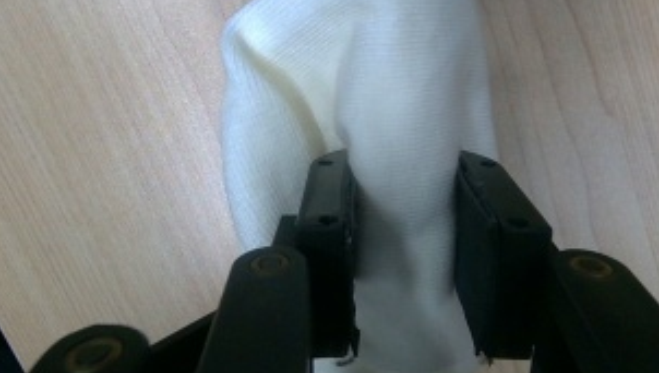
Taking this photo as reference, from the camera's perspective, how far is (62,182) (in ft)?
0.61

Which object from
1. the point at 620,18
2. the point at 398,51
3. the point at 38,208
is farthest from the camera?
the point at 38,208

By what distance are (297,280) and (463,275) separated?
0.125 ft

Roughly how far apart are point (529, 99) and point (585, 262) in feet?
0.37

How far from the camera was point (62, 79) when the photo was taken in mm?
178

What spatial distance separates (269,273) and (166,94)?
0.413 feet

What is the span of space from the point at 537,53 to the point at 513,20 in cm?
1.5

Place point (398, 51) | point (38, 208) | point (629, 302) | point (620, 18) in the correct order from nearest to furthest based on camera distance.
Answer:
1. point (629, 302)
2. point (398, 51)
3. point (620, 18)
4. point (38, 208)

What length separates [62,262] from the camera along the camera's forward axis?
0.19 metres

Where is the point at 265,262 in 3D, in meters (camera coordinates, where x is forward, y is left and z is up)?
(0.074, 0.010, -0.012)

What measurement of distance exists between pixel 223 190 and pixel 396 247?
0.10m

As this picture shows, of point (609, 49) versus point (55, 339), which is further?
point (55, 339)

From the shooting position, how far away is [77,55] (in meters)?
0.17

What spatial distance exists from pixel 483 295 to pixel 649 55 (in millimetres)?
139

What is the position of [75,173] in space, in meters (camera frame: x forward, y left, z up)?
(0.186, 0.097, 0.005)

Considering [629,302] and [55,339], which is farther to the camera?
[55,339]

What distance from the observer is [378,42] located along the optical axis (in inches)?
3.61

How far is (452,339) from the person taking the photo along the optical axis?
10.5 cm

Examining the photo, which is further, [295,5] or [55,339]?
[55,339]

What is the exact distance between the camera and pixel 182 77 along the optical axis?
175 millimetres

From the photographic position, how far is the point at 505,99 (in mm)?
170

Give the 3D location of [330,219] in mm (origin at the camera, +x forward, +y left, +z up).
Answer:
(81, 0, -6)

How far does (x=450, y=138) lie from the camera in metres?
0.10
